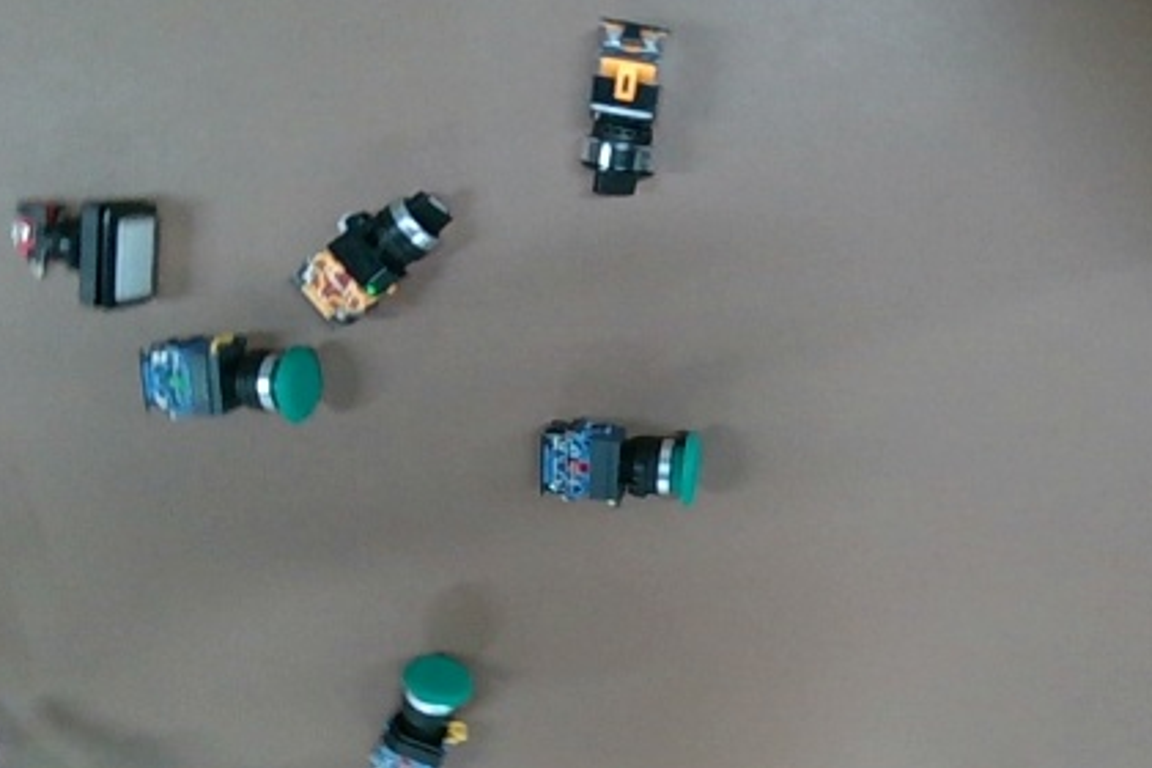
What's the load switch located at x=122, y=253's width?
(A) 4.4 cm
(B) 17.6 cm
(C) 8.8 cm

A

length the load switch located at x=122, y=253 please
(A) 6.3 cm
(B) 3.3 cm

A

I want to know how far the load switch located at x=122, y=253 is from the camera.
(A) 16.4 cm
(B) 49.9 cm
(C) 28.6 cm

B

